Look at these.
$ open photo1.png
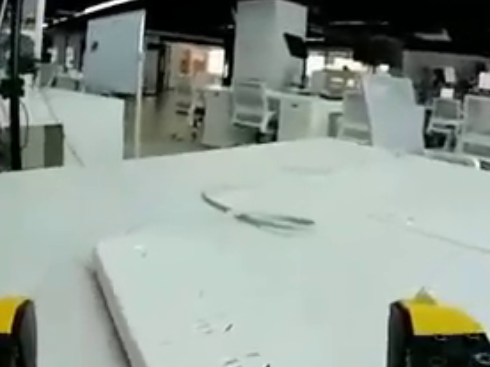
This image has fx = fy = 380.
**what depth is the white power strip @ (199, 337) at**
0.199 m.

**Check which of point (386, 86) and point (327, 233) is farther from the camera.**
Point (386, 86).

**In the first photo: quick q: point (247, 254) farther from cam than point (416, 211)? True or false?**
False.

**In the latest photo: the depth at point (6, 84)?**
0.933 m.

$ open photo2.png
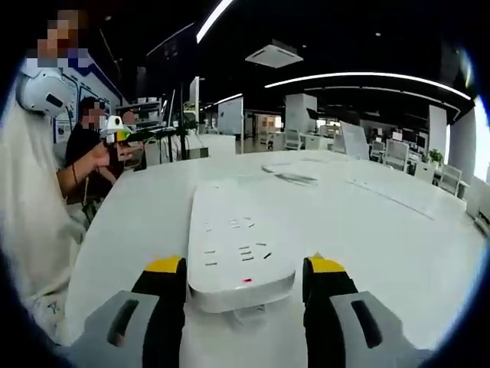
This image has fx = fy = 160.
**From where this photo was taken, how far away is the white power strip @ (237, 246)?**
0.115 m.

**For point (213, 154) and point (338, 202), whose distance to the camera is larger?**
Point (213, 154).

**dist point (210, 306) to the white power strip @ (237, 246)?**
0.050 m.

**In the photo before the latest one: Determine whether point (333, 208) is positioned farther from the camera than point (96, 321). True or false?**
True.

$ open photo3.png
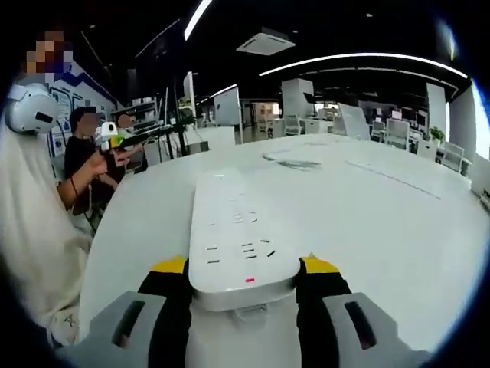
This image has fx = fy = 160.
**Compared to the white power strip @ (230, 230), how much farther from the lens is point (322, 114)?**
4.766 m.

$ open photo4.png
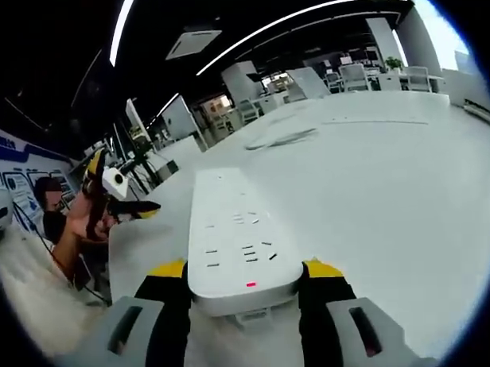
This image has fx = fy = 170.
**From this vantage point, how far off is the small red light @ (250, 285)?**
0.076 m.

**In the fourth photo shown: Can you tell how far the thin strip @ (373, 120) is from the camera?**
0.300 m.

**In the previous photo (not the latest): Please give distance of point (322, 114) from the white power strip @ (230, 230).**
6.112 m.

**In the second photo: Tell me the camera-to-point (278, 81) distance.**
4.340 m.

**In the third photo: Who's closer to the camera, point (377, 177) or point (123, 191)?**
Point (377, 177).

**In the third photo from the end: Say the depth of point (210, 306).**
0.078 m.

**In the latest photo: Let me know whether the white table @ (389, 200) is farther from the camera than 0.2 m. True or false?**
False.

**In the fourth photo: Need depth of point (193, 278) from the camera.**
0.080 m.

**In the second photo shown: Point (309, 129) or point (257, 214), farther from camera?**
Point (309, 129).

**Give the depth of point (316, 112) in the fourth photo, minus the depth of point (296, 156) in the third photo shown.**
0.093 m.

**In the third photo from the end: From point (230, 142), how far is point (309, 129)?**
5.086 m.

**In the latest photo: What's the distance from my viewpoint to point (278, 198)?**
0.214 m.

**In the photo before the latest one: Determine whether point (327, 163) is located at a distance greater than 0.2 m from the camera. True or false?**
True.

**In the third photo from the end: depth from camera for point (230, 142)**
2.127 m.

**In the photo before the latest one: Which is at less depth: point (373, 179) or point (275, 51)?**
Point (373, 179).

